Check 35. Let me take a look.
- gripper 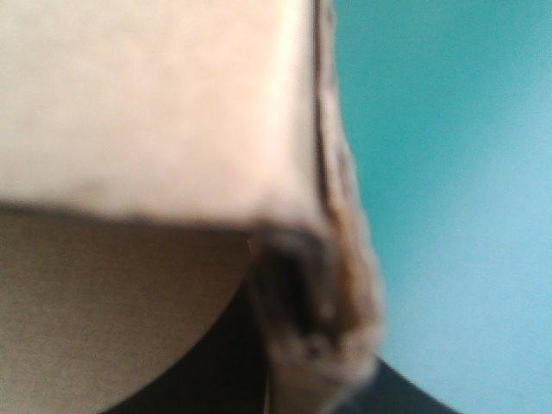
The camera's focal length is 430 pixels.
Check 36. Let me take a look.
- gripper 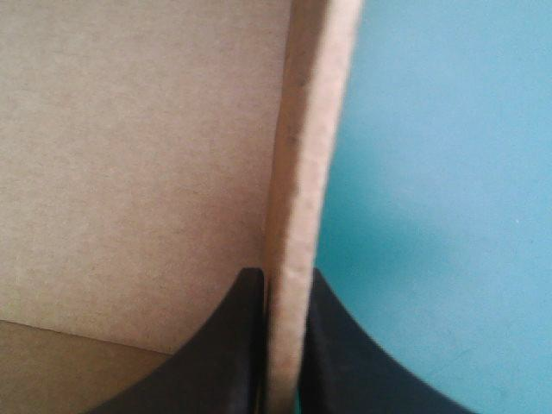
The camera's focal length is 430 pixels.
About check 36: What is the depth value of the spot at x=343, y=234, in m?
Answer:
Roughly 0.172 m from the viewpoint.
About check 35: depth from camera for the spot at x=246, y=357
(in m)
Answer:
It's 0.076 m away.
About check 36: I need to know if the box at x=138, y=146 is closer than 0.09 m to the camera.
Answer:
No
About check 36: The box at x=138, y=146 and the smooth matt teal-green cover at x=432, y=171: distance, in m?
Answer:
Close to 0.117 m.
